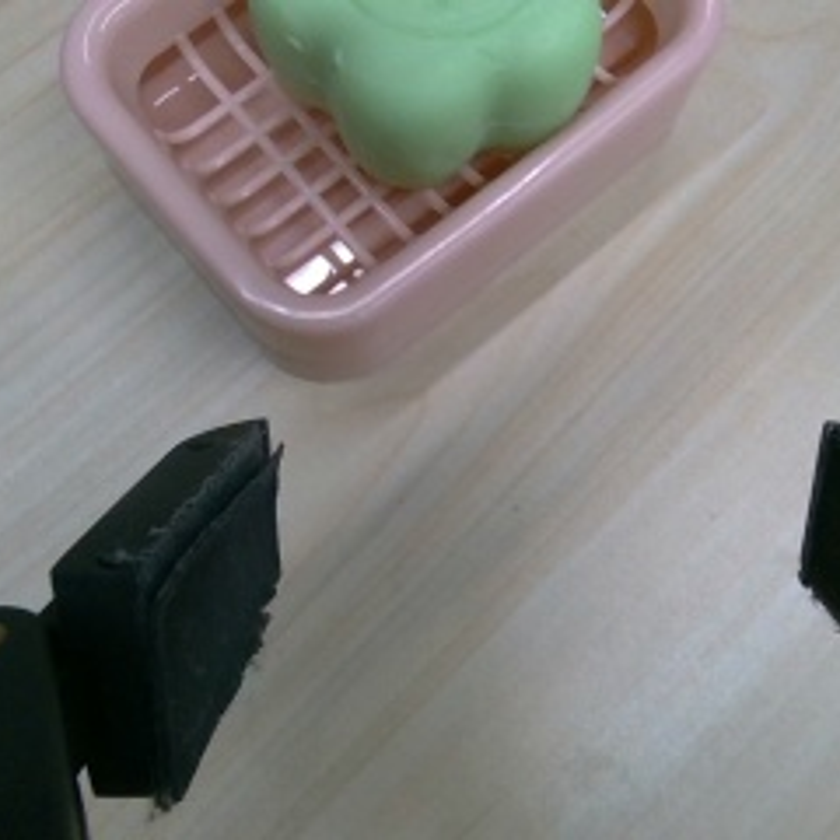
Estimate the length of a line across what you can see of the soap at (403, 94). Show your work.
Real size ≈ 5.7 cm
Edge pixels: (288, 94), (586, 94)
Size in the image = 586 − 288 = 298 px
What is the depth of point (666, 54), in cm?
15.4
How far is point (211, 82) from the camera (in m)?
0.163
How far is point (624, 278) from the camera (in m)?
0.179
